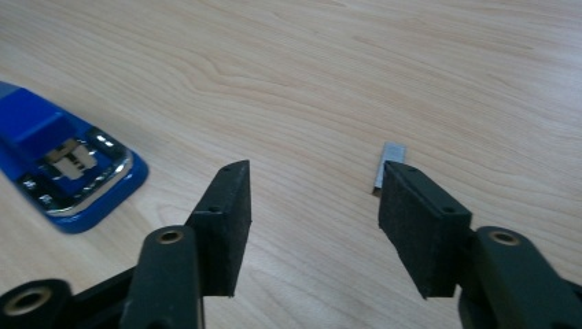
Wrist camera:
The spot at [94, 239] appears at a camera distance of 160 mm.
The spot at [52, 266] lies at a distance from the spot at [401, 170] of about 174 mm.
Relative to the camera, the spot at [401, 170] sits at a depth of 92 mm.
Relative to the camera, the spot at [279, 50] sits at a depth of 267 mm.
Measured from the camera, the spot at [210, 221] is 70 mm away.
From the spot at [210, 221] to the spot at [279, 50] it is 228 mm.
A string stretched from the spot at [457, 247] to the spot at [183, 92] would measure 219 mm.
